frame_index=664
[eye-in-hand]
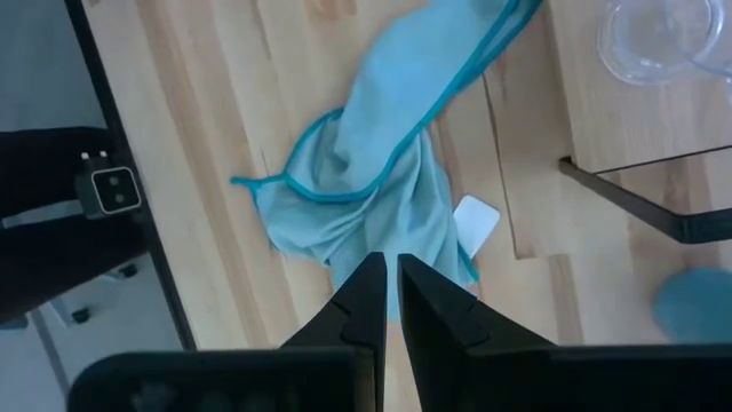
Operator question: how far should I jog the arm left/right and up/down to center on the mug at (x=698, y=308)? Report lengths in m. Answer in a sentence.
The offset is 0.23m to the right and 0.11m down.
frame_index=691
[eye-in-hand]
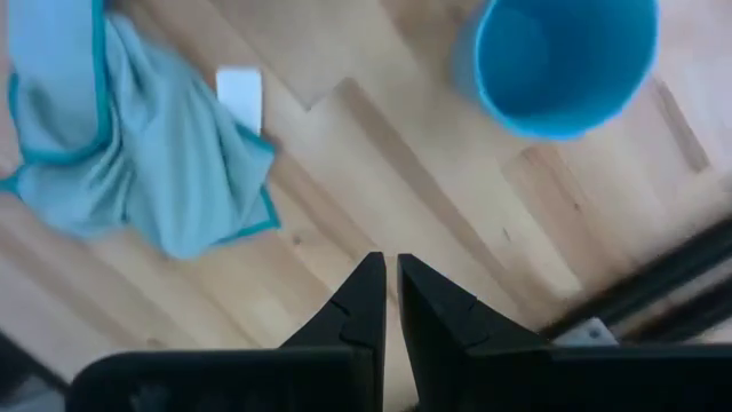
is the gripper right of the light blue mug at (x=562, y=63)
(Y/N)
N
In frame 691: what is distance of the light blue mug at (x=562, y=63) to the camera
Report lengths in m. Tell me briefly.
Maybe 0.25m.
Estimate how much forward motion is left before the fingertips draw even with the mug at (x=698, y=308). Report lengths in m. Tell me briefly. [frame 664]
The mug at (x=698, y=308): 0.12m.
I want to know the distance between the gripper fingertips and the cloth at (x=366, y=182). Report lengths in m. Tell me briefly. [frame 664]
Looks like 0.20m.
